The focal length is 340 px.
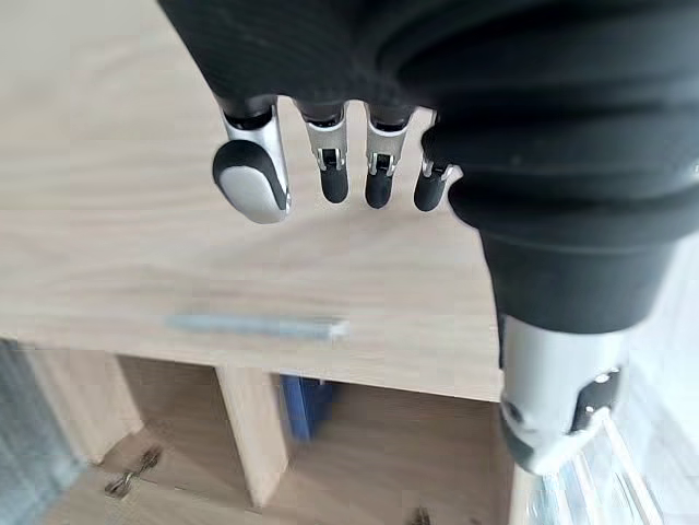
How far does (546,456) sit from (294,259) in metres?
0.296

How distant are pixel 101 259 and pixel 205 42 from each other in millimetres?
467

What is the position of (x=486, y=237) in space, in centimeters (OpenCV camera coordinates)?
(2.6, -0.9, 6.9)

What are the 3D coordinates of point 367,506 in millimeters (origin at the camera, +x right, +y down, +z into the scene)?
(15, 359, 551)

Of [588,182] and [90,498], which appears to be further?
[90,498]

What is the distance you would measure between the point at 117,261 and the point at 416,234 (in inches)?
14.56

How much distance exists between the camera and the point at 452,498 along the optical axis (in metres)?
0.547

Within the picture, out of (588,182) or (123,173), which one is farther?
(123,173)

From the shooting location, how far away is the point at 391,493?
0.565 meters

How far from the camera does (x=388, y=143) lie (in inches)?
5.89

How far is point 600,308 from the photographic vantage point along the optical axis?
6.1cm

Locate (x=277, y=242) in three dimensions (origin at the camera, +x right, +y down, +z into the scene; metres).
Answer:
(-0.081, -0.040, 0.348)

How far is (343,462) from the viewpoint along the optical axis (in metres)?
0.624

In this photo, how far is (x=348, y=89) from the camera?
72 mm

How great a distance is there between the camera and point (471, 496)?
54.5cm

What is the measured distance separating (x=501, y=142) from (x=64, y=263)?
1.886 feet

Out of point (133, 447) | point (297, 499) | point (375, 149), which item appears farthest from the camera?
point (133, 447)

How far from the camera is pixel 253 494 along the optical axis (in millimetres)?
562

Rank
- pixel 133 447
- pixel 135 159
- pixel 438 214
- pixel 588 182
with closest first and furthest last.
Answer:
pixel 588 182
pixel 438 214
pixel 135 159
pixel 133 447

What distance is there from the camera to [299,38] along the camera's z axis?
62mm

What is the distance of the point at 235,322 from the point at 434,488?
0.424 meters

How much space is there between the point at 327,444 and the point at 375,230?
0.505 metres
